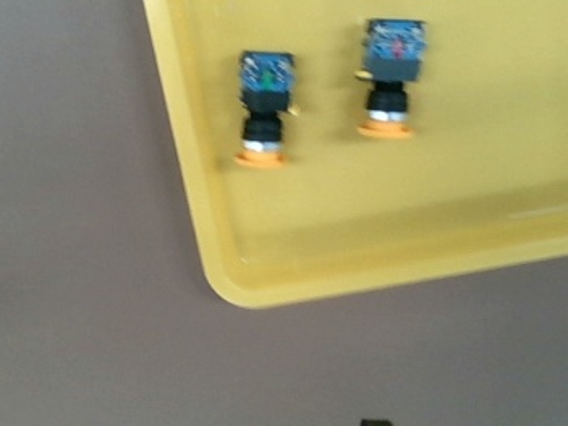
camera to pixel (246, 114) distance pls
45.0 centimetres
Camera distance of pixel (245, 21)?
42.9 centimetres
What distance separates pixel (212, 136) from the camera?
45.3 centimetres
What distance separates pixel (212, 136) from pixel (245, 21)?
8.4 centimetres
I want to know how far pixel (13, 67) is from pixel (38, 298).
18.2 centimetres
